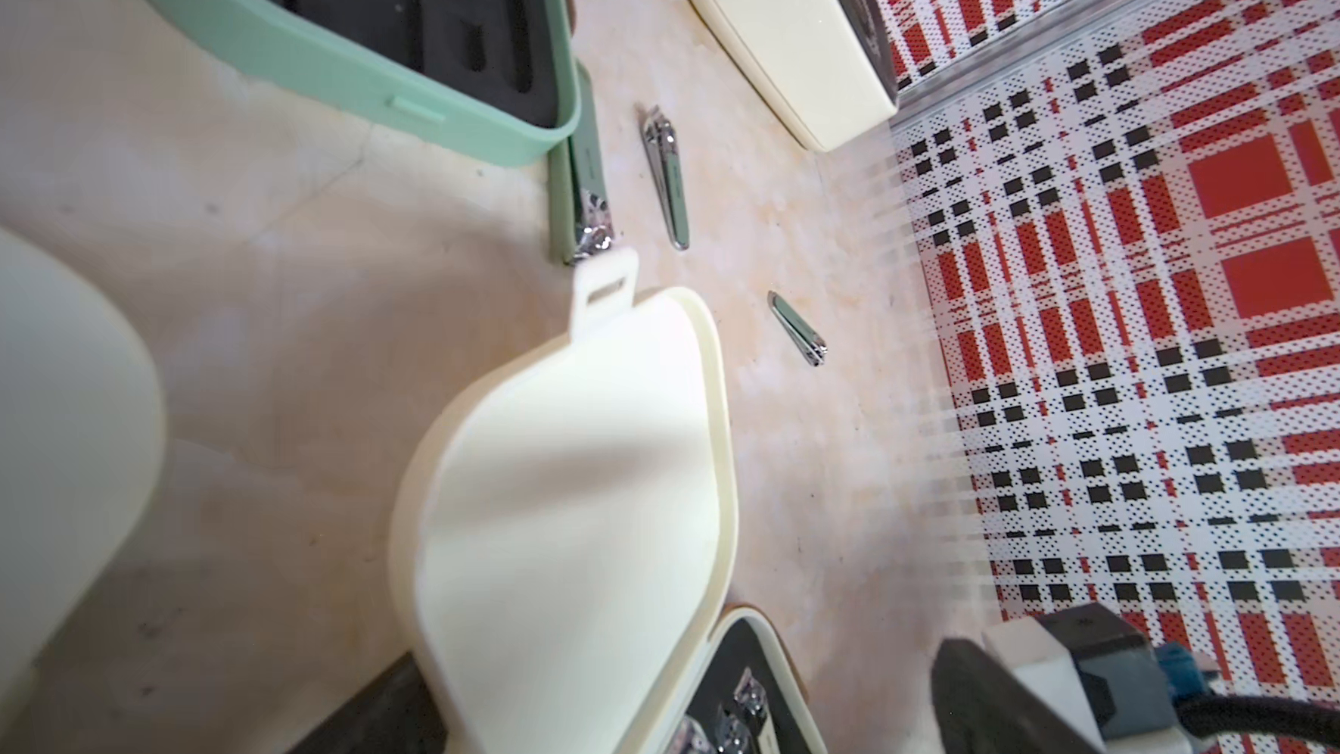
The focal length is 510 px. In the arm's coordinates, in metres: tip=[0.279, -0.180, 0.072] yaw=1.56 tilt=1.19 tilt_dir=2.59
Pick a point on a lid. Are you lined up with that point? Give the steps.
Lid: pixel (616, 571)
Spot straight below the gripper: (558, 663)
Offset right in the image ≈ 0.017 m
Offset up in the image ≈ 0.020 m
Image right, in the arm's axes = (cos(yaw), sin(yaw)) = (cos(1.56), sin(1.56)) = (0.011, 1.000)
Image up, in the arm's axes = (-sin(yaw), cos(yaw)) = (-1.000, 0.011)
Move = offset right × image right + offset up × image up = 0.017 × (0.011, 1.000) + 0.020 × (-1.000, 0.011) = (-0.020, 0.017) m
New position = tip + move = (0.279, -0.180) + (-0.020, 0.017) = (0.259, -0.163) m
Distance to move = √((-0.020)² + 0.017²) = 0.026 m
Lined up (within 0.02 m)? 0.026 ≥ 0.02, so no
